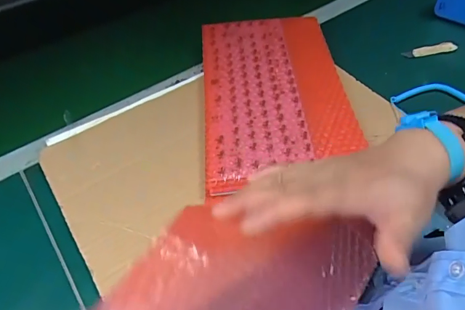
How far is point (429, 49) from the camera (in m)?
0.585
